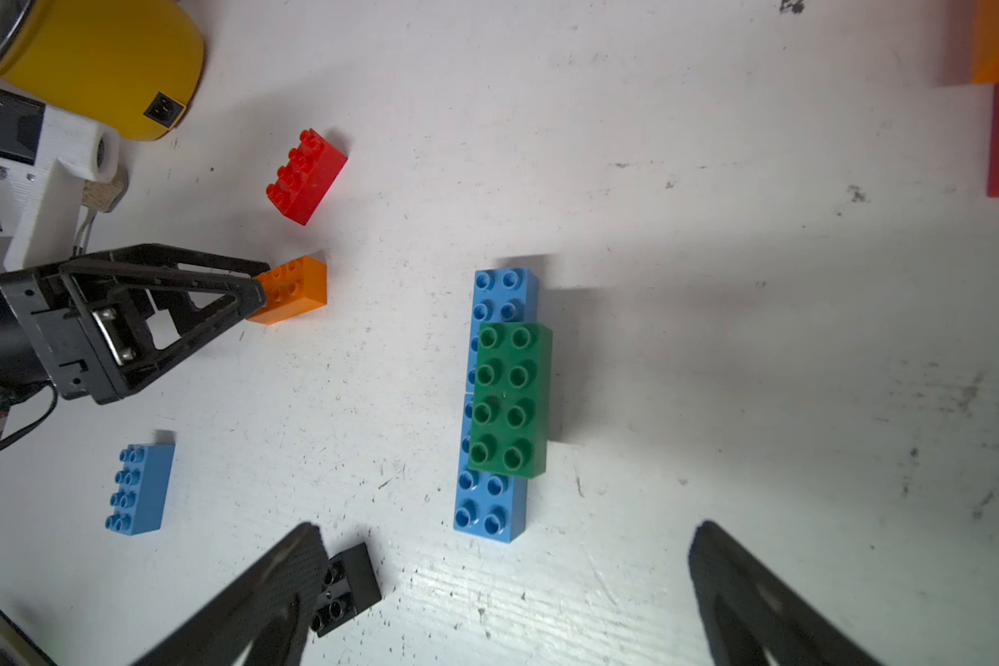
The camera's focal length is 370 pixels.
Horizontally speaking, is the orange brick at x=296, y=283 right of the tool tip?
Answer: no
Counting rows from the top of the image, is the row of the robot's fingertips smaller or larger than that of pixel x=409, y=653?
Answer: smaller
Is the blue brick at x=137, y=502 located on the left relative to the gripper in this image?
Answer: yes
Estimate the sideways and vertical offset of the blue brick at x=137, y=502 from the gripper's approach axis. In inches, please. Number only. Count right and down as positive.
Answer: [-11.7, 6.3]
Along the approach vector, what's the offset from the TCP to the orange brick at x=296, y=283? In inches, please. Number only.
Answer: 7.4
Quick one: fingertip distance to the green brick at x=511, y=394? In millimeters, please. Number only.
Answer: 77
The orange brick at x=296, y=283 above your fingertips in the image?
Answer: yes
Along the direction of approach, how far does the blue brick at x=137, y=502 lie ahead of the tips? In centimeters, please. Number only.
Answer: 14.3
